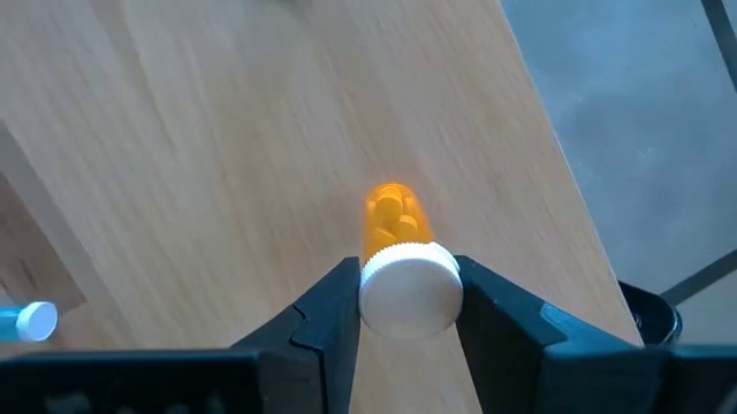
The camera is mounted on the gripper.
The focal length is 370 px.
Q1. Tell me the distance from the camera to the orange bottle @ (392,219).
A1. 11.8cm

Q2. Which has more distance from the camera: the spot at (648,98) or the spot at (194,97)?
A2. the spot at (648,98)

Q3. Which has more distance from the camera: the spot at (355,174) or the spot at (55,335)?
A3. the spot at (55,335)

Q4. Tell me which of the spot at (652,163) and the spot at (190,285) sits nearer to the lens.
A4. the spot at (190,285)

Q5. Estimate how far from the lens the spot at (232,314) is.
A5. 15.2cm

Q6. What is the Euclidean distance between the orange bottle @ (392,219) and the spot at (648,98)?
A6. 142.9cm

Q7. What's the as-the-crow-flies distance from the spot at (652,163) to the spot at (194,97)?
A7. 144.2cm

